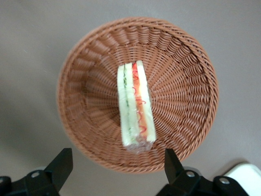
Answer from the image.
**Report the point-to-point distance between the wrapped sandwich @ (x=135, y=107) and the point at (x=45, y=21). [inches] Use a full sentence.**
A string stretched from the wrapped sandwich @ (x=135, y=107) to the point at (x=45, y=21) would measure 9.7 inches.

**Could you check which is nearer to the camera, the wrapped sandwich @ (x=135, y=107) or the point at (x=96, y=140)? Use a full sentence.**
Depth-wise, of the wrapped sandwich @ (x=135, y=107) and the point at (x=96, y=140), the nearer is the wrapped sandwich @ (x=135, y=107).

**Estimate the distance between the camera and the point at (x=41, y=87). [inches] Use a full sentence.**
Looking through the camera, the point at (x=41, y=87) is about 13.1 inches away.

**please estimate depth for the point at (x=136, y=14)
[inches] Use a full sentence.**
By my estimate, the point at (x=136, y=14) is 12.0 inches from the camera.

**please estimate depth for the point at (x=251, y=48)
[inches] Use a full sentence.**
From where the picture was taken, the point at (x=251, y=48) is about 12.7 inches away.

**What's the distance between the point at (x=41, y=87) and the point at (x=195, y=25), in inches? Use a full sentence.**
The vector from the point at (x=41, y=87) to the point at (x=195, y=25) has a length of 13.3 inches.

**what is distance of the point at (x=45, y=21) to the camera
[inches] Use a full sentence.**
From the viewpoint of this photo, the point at (x=45, y=21) is 11.9 inches away.

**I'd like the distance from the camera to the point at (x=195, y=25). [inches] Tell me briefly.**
The depth at the point at (x=195, y=25) is 12.2 inches.

